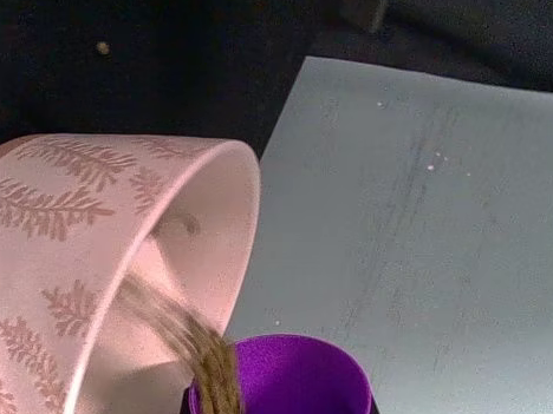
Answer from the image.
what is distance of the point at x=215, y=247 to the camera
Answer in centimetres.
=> 22.1 centimetres
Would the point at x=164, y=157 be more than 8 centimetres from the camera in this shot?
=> Yes
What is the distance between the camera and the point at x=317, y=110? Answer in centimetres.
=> 83.2 centimetres
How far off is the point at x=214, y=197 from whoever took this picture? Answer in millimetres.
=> 203 millimetres
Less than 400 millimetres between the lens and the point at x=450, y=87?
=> No
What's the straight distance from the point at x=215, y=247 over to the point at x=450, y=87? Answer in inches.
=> 28.3 inches
